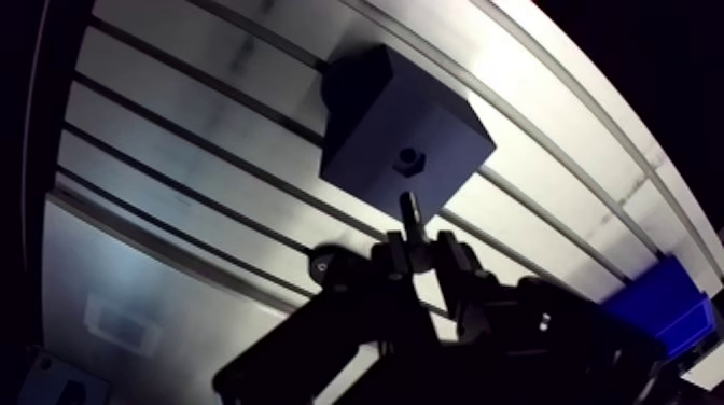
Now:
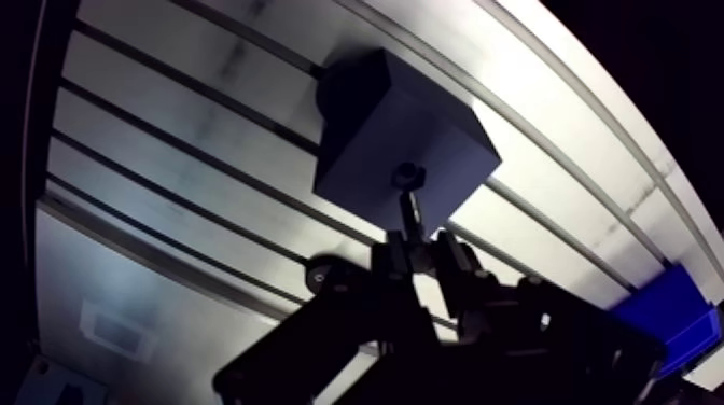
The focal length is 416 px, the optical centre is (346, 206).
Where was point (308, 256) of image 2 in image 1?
[311, 246]
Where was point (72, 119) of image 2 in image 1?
[84, 111]
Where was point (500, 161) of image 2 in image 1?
[494, 146]
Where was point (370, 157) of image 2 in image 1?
[373, 143]
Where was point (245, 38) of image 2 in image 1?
[254, 34]
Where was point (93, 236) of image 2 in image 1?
[101, 227]
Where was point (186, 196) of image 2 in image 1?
[194, 187]
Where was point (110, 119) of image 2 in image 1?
[122, 111]
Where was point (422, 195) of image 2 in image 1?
[421, 182]
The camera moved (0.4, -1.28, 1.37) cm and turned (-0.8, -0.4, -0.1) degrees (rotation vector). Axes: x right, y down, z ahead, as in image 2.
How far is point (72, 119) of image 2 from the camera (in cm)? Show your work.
Same point in image 1: (84, 111)
Lens distortion: too large to triangulate
Estimated depth ≈ 27.1 cm
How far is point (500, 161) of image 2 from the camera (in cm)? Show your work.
Same point in image 1: (494, 146)
Lens distortion: too large to triangulate
Estimated depth ≈ 21.0 cm
